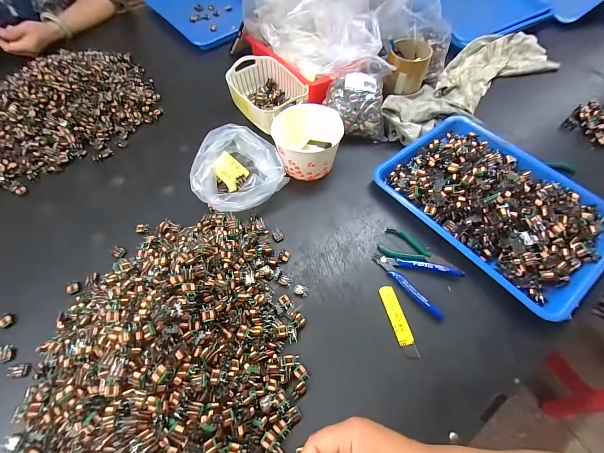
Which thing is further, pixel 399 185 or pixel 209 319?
pixel 399 185

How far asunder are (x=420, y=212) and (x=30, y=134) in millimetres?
711

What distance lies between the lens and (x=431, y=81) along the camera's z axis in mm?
638

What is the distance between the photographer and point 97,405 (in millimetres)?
292

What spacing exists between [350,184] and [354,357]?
0.288 m

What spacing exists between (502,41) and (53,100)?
955 mm

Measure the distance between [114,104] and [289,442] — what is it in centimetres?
66.8

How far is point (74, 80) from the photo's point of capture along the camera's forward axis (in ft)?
1.871

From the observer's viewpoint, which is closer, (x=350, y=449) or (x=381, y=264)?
(x=350, y=449)

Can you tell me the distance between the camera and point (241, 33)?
628mm

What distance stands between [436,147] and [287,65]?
32.6 cm

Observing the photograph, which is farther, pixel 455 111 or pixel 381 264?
pixel 455 111

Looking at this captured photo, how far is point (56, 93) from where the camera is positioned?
551mm

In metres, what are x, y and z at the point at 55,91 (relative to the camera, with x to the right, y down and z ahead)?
(-0.471, -0.258, 0.551)

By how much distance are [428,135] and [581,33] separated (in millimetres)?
673

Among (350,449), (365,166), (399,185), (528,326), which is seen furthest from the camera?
(365,166)

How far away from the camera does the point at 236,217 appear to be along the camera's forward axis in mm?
471

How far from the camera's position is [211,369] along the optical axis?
326 millimetres

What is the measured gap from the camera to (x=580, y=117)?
0.575 m

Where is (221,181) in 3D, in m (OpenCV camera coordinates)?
(-0.142, -0.079, 0.509)

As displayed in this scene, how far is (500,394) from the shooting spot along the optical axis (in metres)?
0.354

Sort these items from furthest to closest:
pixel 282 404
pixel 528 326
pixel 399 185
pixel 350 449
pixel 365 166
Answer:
1. pixel 365 166
2. pixel 399 185
3. pixel 528 326
4. pixel 282 404
5. pixel 350 449

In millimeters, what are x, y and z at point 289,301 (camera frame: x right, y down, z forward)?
(-18, 107, 410)
